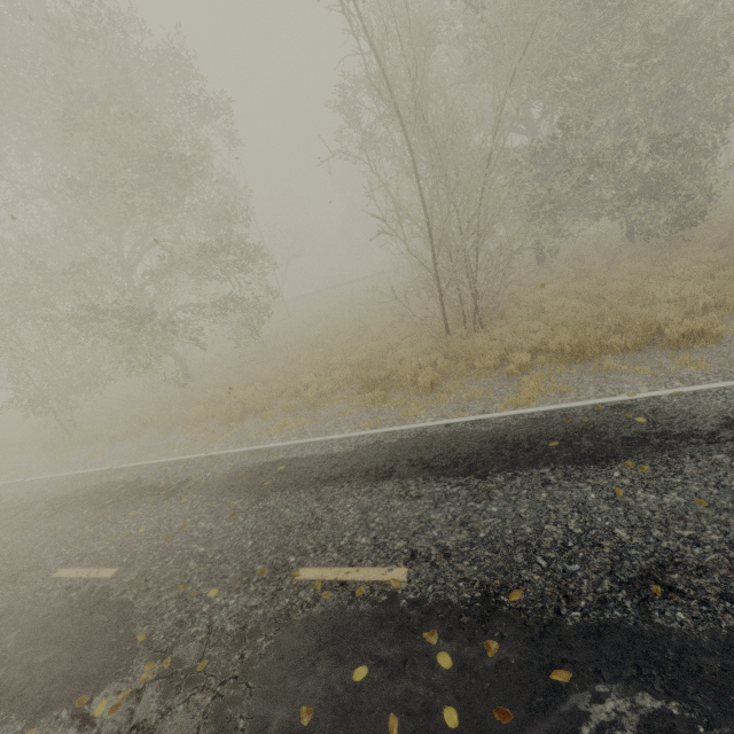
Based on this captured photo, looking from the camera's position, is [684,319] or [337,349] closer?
[684,319]

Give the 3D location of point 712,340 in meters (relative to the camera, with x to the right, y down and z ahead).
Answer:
(7.11, -0.55, 7.55)

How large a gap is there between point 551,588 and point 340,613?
2.27 metres

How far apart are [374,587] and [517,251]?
10.1 metres

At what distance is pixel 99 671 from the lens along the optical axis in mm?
4406

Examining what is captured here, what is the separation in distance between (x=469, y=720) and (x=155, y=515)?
6.69m

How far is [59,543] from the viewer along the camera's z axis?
24.5 feet

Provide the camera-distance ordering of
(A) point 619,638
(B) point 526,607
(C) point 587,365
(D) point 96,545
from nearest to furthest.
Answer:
1. (A) point 619,638
2. (B) point 526,607
3. (D) point 96,545
4. (C) point 587,365

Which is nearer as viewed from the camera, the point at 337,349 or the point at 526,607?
the point at 526,607

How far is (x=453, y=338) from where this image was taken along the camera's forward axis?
39.8 ft

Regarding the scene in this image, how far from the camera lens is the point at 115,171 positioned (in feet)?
38.1

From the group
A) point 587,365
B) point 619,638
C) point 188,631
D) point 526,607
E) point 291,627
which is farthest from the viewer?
point 587,365

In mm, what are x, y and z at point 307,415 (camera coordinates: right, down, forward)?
(-1670, 1378, 10375)

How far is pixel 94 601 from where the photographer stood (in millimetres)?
5539

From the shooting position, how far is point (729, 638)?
292 cm

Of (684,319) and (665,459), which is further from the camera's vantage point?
(684,319)

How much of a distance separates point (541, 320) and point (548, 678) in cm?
1011

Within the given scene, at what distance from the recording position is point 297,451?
8.20m

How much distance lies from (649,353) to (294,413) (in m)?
8.89

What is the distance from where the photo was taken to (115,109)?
11.8 metres

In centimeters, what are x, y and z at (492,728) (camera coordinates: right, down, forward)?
(98, 282, 286)

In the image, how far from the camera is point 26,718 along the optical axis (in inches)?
163

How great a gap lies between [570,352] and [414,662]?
23.7ft
